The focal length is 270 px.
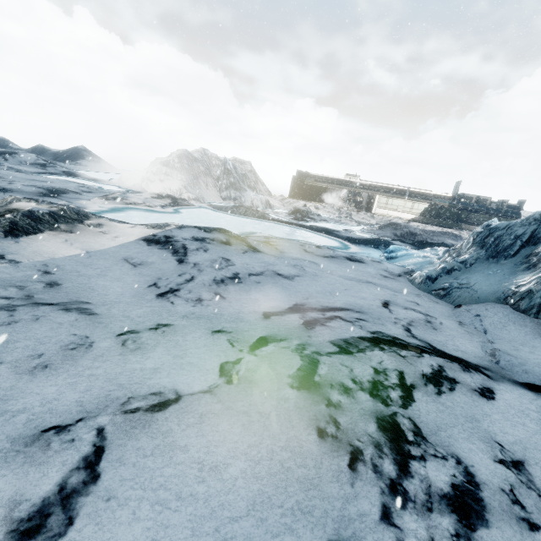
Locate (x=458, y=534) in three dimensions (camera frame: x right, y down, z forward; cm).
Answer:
(184, 259, 265)

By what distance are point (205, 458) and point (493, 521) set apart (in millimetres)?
3115

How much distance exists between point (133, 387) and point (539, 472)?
5.46m

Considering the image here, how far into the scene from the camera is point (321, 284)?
32.1 feet

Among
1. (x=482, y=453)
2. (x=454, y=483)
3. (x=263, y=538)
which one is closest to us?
(x=263, y=538)

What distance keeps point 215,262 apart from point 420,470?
7.78 meters

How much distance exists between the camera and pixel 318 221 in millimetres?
29484

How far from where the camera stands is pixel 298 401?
13.1 ft

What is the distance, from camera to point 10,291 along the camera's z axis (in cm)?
570

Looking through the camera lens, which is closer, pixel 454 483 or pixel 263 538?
pixel 263 538

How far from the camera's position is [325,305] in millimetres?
7887

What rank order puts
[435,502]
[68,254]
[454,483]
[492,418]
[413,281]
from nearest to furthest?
[435,502], [454,483], [492,418], [68,254], [413,281]

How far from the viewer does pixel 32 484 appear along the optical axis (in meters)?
2.54

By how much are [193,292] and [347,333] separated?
403 centimetres

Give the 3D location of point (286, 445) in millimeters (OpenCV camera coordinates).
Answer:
(206, 2187, 3389)

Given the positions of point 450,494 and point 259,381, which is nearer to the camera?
point 450,494

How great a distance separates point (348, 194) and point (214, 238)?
4267 cm

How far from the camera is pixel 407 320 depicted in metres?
7.53

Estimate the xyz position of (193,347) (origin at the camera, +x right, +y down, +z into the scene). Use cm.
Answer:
(-139, 141, 493)

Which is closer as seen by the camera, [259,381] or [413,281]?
[259,381]

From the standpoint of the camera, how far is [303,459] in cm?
323

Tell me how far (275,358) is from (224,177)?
33487 mm

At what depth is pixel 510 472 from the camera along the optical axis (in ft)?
11.0
